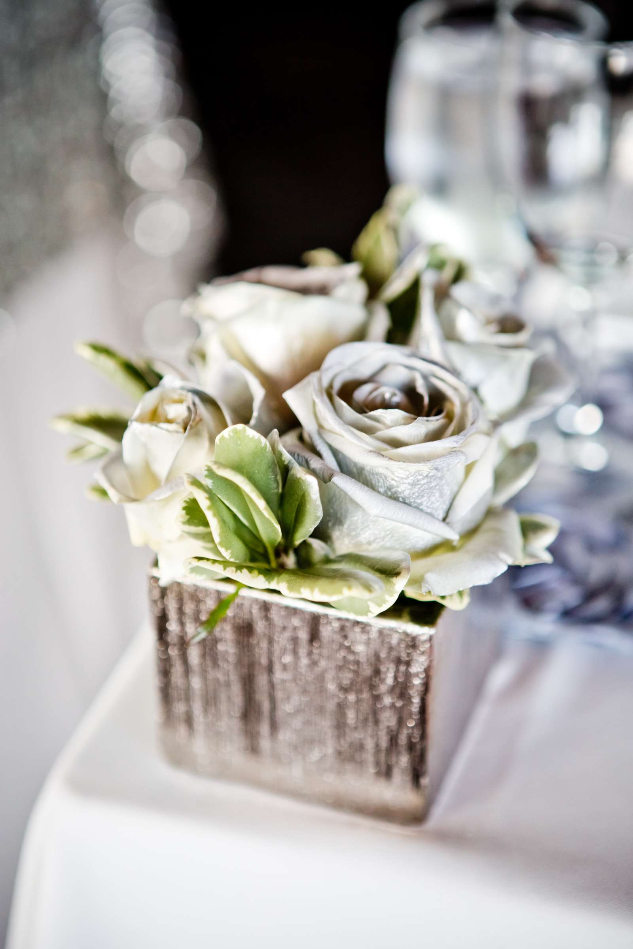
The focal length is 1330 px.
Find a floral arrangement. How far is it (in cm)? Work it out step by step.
Position in the image: (334, 431)
Edge pixels: (72, 458), (565, 393)
Size in the image = √((565 - 72)² + (458 - 393)²) = 497 px
Actual size ≈ 16.1 cm
Distance from the camera = focal length × actual size / size in the image = 1330 × 16.1 / 497 = 43.1 cm
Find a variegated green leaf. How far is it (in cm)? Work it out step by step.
Position in the image: (325, 579)
Edge pixels: (190, 569), (404, 583)
Size in the image = √((404 - 190)² + (583 - 569)²) = 214 px
Actual size ≈ 6.6 cm
Distance from the camera = focal length × actual size / size in the image = 1330 × 6.6 / 214 = 41.0 cm
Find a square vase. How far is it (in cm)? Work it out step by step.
Position in the image: (318, 696)
Edge pixels: (158, 674), (466, 717)
Size in the image = √((466 - 158)² + (717 - 674)²) = 311 px
Actual size ≈ 10.9 cm
Distance from the camera = focal length × actual size / size in the image = 1330 × 10.9 / 311 = 46.6 cm
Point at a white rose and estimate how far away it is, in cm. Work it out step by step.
Position in the image: (409, 466)
Edge pixels: (324, 362), (498, 572)
Size in the image = √((498 - 324)² + (572 - 362)²) = 273 px
Actual size ≈ 8.6 cm
Distance from the camera = focal length × actual size / size in the image = 1330 × 8.6 / 273 = 41.9 cm
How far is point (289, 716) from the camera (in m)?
0.473
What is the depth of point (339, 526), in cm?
42.3
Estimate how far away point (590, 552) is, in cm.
57.9
